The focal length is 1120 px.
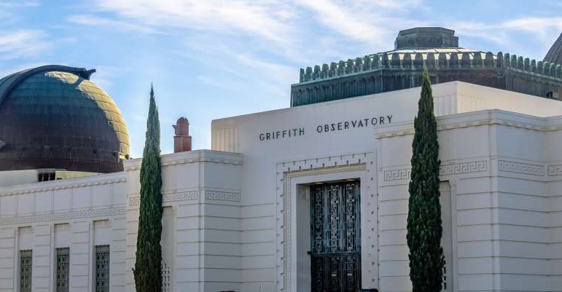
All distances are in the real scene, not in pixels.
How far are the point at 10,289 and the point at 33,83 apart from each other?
10129 mm

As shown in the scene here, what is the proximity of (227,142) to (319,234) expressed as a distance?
4959mm

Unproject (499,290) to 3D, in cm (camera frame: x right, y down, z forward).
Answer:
(585, 387, 3027)

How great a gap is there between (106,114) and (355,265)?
20.3 meters

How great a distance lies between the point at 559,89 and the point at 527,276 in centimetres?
900

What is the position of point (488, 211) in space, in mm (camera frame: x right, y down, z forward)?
(5608, 1781, 30662)

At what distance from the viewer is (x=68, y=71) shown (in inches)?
2088

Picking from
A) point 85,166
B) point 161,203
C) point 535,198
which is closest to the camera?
point 535,198

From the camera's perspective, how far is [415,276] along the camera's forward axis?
101ft

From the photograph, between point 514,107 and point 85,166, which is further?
point 85,166

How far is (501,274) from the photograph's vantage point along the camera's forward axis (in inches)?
1195

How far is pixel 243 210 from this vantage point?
38016mm

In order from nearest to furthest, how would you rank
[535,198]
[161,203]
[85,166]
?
[535,198], [161,203], [85,166]

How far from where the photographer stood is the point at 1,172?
4907 centimetres

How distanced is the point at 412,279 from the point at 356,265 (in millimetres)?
4437

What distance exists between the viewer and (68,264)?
44.0 meters

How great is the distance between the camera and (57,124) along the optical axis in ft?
163

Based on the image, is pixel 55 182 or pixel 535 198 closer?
pixel 535 198

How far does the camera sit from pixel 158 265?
37.3 metres

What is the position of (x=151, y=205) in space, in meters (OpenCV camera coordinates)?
(-4.36, 2.01, 37.61)

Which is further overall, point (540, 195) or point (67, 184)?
point (67, 184)

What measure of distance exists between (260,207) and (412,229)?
7675 mm

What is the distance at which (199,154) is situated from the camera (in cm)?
3714
